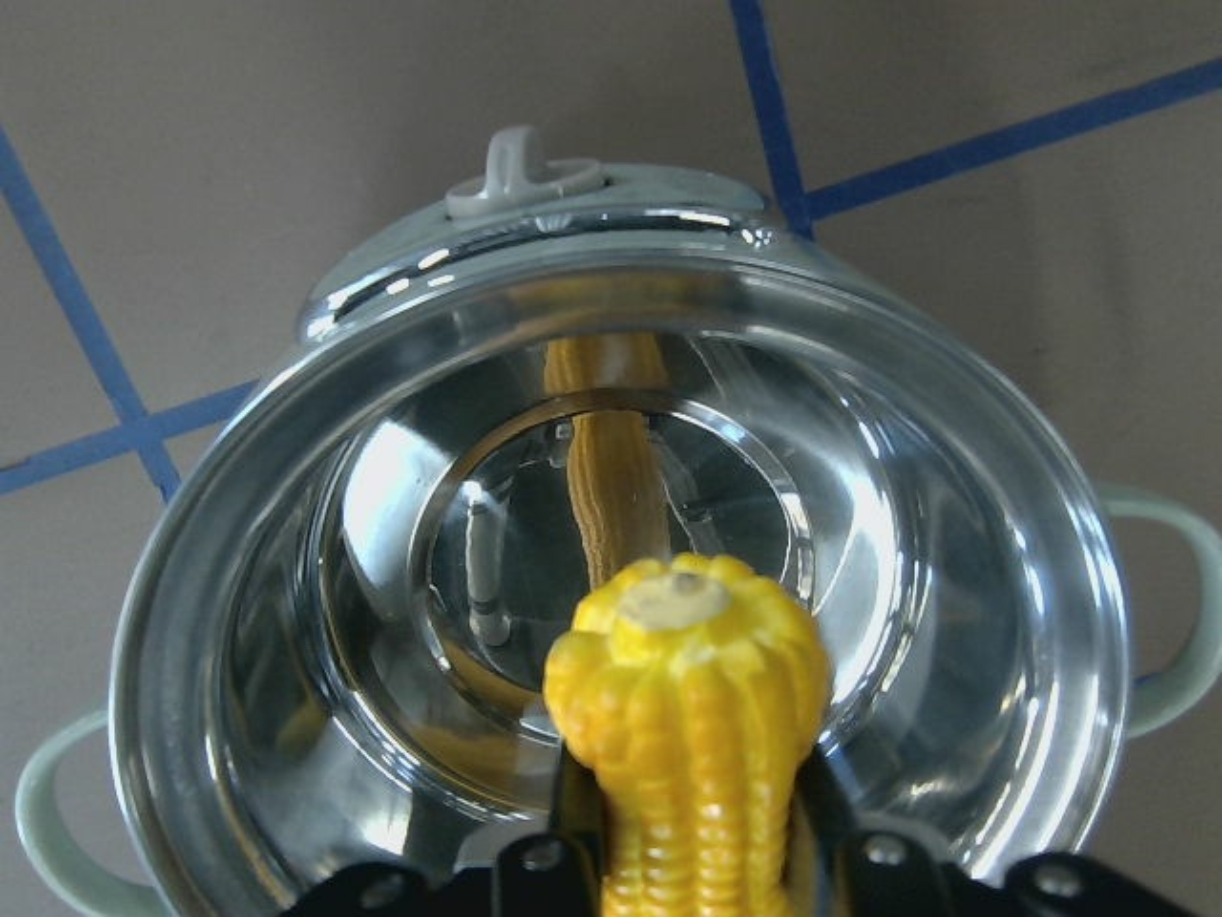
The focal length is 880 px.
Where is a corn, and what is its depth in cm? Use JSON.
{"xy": [684, 682], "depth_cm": 12.9}
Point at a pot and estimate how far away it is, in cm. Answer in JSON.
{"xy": [367, 568], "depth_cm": 27.9}
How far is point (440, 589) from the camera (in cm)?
29.8
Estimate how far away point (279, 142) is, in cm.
29.4
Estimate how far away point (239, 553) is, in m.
0.200
